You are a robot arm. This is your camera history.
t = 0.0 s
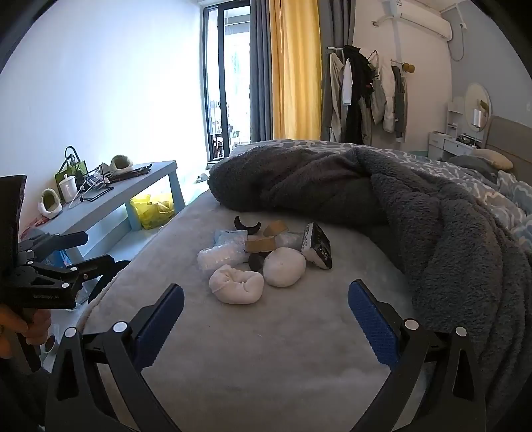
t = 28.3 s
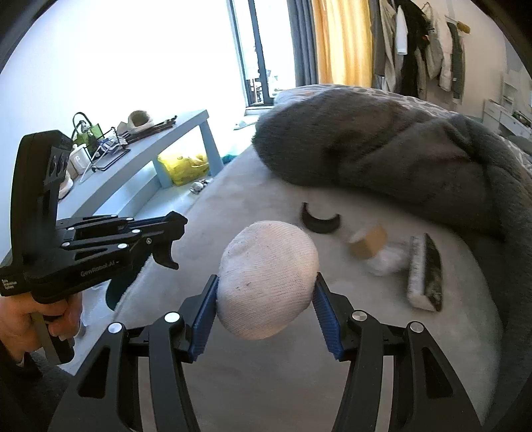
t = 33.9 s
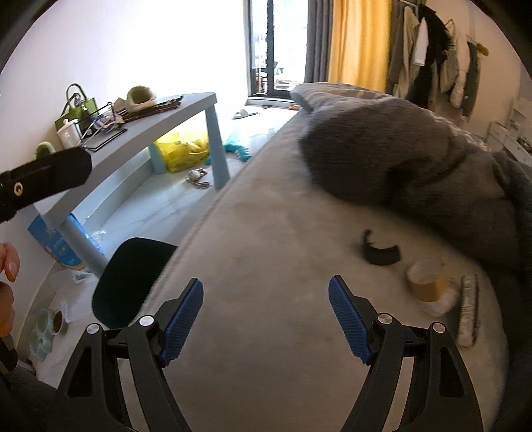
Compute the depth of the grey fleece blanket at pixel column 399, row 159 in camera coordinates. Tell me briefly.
Close to 0.172 meters.

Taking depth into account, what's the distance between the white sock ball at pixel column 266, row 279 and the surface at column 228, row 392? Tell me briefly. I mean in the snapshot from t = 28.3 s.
They're about 0.111 meters apart.

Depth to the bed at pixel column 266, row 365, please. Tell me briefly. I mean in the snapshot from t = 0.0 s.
0.168 meters from the camera.

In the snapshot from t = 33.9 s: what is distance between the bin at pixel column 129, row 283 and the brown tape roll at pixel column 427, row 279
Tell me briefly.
I'd say 0.484 meters.

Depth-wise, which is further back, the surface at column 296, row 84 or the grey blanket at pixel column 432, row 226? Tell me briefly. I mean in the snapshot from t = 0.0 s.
I'd go with the surface at column 296, row 84.

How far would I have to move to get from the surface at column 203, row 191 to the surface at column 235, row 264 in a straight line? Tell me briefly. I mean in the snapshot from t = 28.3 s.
0.275 meters

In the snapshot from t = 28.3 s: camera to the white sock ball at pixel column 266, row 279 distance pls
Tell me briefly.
About 0.098 meters from the camera.

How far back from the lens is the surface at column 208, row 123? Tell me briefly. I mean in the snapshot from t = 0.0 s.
About 2.228 meters.

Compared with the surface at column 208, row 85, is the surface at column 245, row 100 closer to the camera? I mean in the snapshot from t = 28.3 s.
no

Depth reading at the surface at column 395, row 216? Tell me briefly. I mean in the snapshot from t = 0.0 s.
I'd say 0.280 meters.

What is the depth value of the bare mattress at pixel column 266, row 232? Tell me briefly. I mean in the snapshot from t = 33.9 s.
About 0.208 meters from the camera.

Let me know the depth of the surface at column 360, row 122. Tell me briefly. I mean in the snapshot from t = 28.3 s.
That's 0.212 meters.

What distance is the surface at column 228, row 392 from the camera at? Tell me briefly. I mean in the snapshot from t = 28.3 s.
Around 0.118 meters.

